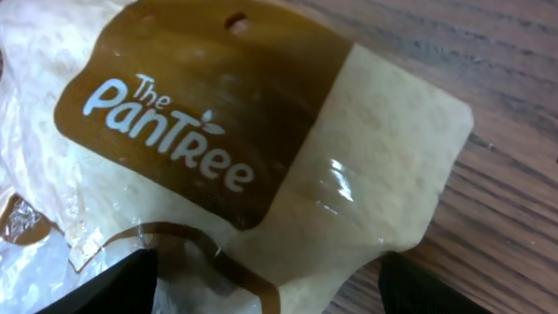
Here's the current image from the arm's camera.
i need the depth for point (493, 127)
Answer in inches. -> 3.8 inches
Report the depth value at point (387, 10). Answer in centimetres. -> 9.7 centimetres
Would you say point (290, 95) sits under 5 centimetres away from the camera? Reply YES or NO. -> NO
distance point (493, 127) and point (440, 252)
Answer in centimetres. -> 4.4 centimetres
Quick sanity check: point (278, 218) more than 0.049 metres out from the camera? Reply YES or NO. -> YES
